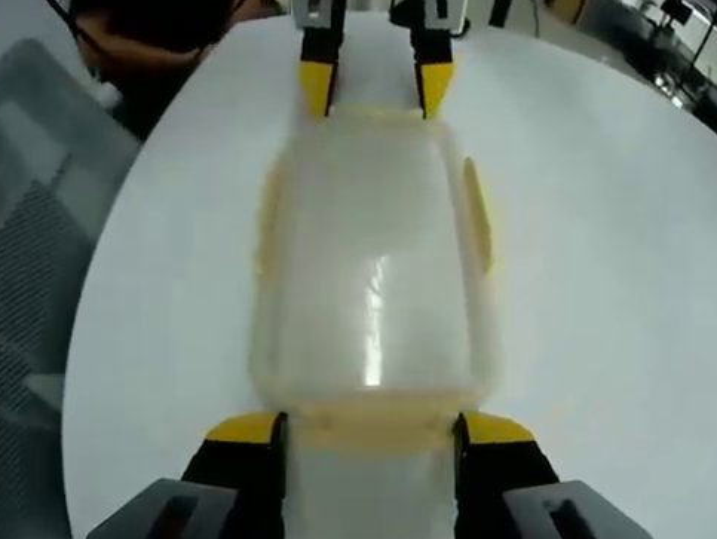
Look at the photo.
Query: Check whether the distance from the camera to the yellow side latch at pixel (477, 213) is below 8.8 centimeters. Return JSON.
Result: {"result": false}
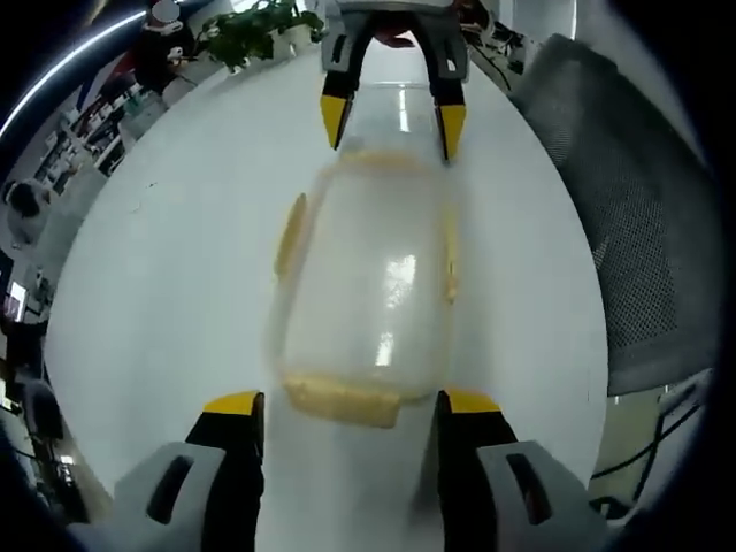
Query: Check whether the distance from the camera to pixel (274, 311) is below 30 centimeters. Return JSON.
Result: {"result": true}
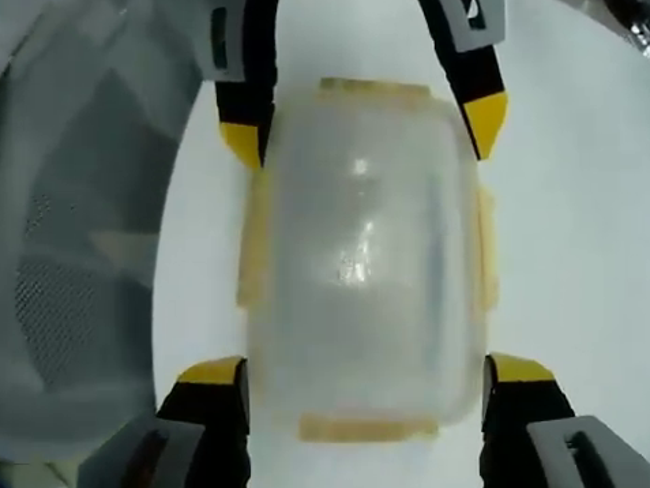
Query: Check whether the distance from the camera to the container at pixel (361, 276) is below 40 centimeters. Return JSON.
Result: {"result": true}
